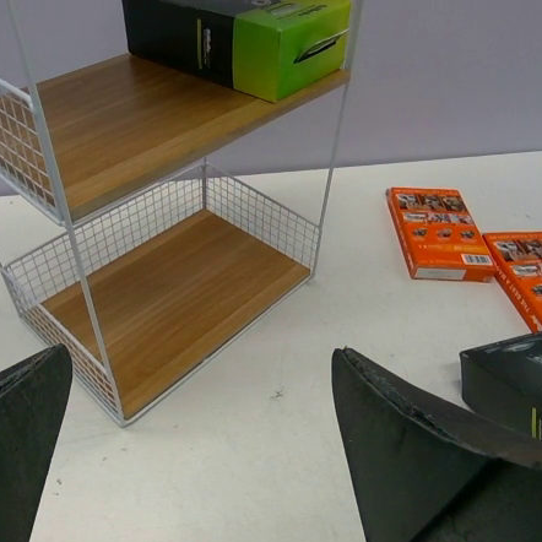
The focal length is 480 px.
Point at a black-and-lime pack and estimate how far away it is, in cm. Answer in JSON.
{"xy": [261, 48], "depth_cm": 36.3}
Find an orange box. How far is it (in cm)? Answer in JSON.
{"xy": [444, 248], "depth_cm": 61.0}
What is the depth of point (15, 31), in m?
0.216
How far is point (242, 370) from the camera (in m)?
0.510
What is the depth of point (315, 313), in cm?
56.6
